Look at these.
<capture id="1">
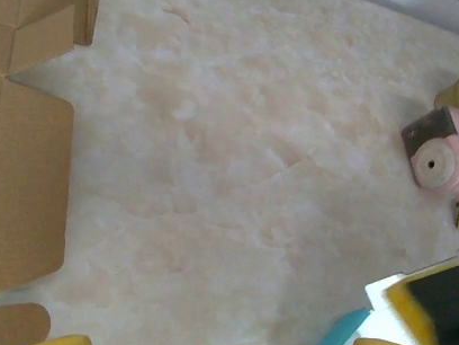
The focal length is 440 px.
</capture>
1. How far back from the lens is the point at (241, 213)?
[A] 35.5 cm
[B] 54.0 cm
[A]
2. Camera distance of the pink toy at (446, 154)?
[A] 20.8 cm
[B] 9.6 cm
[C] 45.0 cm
[C]
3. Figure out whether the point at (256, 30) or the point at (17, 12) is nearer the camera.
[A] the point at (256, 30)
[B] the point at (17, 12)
[B]
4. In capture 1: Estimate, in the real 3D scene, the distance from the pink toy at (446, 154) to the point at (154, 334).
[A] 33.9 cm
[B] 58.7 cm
[A]
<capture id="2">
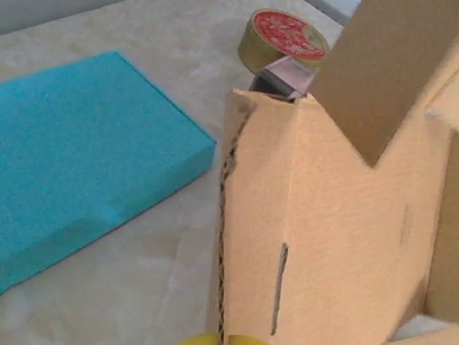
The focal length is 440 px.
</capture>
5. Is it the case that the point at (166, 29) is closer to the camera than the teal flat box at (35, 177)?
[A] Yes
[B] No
[B]
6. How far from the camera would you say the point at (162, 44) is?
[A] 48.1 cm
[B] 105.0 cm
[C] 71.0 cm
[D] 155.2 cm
[A]
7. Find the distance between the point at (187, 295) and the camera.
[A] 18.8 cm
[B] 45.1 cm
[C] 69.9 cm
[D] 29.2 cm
[D]
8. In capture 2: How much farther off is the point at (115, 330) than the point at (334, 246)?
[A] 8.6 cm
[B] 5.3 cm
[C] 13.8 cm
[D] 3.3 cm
[B]
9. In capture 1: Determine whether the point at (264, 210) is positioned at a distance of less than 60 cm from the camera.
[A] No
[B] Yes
[B]
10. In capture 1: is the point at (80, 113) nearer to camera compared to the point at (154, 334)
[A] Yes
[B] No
[B]
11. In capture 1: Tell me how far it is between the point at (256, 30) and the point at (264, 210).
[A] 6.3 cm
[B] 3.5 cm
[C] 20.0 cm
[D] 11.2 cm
[C]
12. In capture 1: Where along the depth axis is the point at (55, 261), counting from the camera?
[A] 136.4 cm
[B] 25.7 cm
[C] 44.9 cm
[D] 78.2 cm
[B]
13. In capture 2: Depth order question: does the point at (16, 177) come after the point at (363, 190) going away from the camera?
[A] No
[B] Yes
[B]
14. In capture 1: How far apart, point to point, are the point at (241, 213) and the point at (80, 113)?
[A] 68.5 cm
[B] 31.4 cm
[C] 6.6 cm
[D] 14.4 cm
[D]
